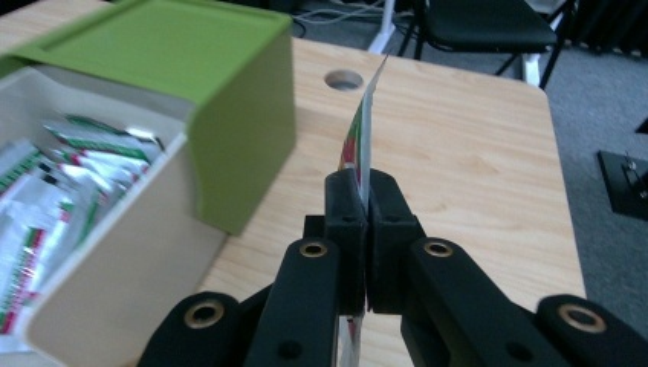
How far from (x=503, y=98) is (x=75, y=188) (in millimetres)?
446

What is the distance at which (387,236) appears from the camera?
0.251 ft

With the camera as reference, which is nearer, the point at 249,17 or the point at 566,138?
the point at 249,17

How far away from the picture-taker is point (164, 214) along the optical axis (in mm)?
175

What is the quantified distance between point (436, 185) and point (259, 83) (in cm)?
18.6

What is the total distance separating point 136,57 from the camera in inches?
8.18

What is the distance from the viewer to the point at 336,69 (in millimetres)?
443

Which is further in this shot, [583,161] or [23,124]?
[583,161]

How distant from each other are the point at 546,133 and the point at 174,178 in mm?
383

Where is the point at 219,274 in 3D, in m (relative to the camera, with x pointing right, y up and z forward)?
(-0.077, -0.067, 0.247)

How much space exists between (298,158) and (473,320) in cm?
28.6

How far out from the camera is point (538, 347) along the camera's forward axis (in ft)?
0.15

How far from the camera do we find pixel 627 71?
162.9 centimetres

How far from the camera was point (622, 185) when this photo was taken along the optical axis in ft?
3.58

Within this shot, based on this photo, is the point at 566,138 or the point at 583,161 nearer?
the point at 583,161

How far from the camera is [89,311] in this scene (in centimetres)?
14.2

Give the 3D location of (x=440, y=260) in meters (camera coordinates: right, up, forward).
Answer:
(0.024, -0.016, 0.068)
